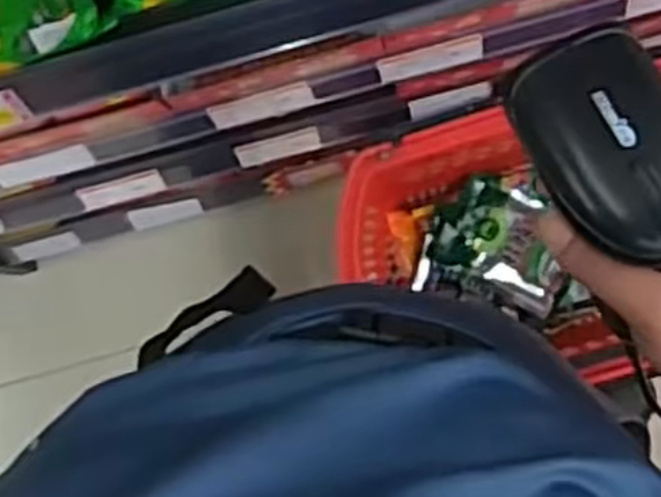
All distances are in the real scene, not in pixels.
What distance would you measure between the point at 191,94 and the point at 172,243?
1.879ft

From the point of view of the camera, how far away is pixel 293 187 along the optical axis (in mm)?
1341

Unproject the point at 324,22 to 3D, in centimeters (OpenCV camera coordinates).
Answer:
(-0.5, -18.0, 79.8)

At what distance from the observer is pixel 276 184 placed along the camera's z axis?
1.346 m

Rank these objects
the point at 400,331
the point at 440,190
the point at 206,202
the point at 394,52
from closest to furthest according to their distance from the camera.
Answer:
the point at 400,331 < the point at 394,52 < the point at 440,190 < the point at 206,202

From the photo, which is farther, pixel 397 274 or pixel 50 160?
pixel 397 274

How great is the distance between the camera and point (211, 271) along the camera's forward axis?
1430 millimetres

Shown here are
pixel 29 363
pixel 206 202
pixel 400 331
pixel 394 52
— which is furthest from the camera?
pixel 29 363

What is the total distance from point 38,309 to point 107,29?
96.3cm

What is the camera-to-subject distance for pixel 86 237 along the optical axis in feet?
4.554

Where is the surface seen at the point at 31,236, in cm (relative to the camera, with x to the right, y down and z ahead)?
(-39.2, -1.6, 133.3)

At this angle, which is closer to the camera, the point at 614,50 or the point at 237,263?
the point at 614,50

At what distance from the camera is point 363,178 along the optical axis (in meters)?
1.116

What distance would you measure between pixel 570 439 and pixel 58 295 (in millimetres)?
1283

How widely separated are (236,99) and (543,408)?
1.700ft

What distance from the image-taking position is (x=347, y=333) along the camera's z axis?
0.470 m

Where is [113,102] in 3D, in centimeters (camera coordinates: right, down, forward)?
(-18.9, -12.7, 87.7)

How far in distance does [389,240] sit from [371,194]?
8.7 cm

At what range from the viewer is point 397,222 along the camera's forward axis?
48.84 inches

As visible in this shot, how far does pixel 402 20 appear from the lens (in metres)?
0.845

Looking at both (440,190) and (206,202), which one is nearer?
(440,190)

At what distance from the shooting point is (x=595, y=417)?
0.481 metres

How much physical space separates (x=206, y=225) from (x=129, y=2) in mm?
723
